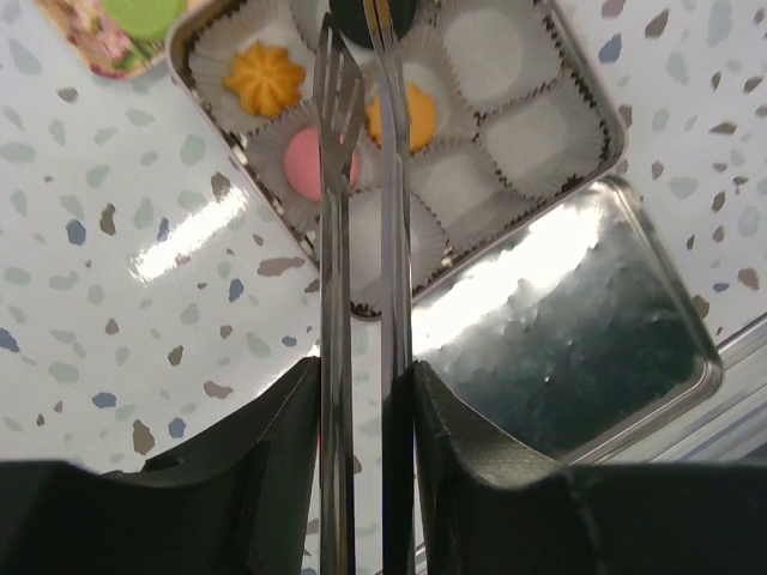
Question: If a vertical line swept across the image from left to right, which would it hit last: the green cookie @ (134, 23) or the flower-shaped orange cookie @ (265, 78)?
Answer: the flower-shaped orange cookie

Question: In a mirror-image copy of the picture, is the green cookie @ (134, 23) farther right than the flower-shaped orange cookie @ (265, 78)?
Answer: yes

